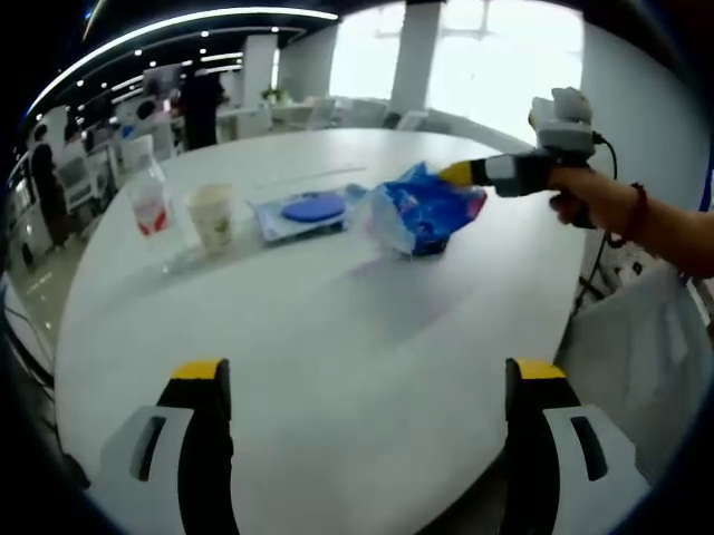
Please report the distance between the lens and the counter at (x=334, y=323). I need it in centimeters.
I'd say 22.3 cm.

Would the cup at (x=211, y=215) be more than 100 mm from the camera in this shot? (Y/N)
Y

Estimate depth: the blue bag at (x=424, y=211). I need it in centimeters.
I'd estimate 23.7 cm.

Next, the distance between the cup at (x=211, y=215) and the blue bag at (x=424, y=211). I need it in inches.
approx 9.6 in

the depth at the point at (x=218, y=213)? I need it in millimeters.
Close to 241 mm.

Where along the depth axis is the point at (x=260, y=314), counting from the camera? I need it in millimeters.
About 216 mm.

